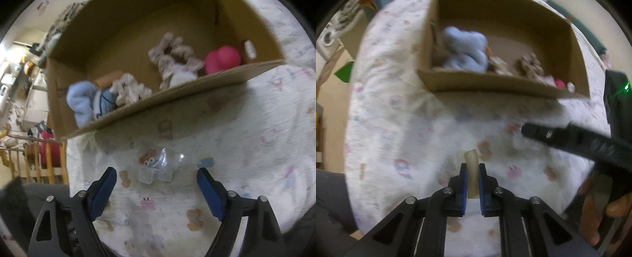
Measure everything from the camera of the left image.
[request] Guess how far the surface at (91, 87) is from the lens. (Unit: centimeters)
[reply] 14.4 centimeters
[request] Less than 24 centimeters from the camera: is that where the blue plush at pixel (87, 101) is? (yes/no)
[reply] yes
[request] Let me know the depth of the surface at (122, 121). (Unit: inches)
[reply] 7.2 inches
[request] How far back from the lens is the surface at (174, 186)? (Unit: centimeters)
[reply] 13.5 centimeters
